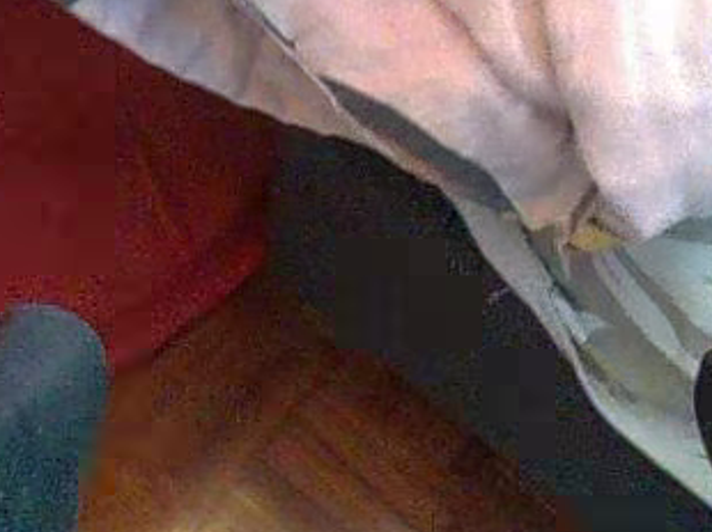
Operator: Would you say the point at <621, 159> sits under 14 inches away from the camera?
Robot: yep
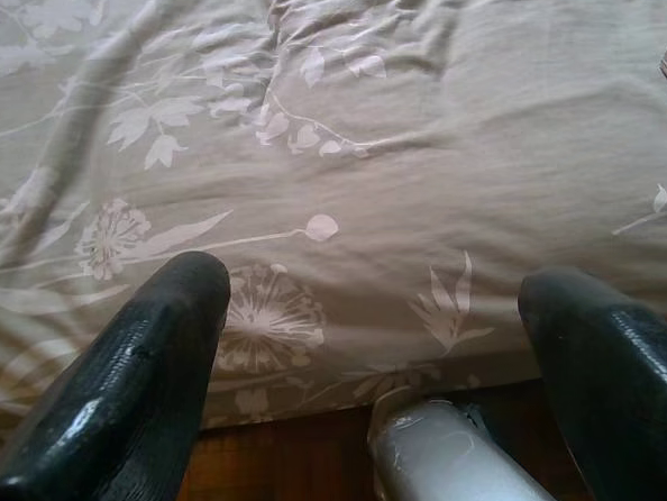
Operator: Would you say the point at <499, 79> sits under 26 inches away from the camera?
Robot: yep
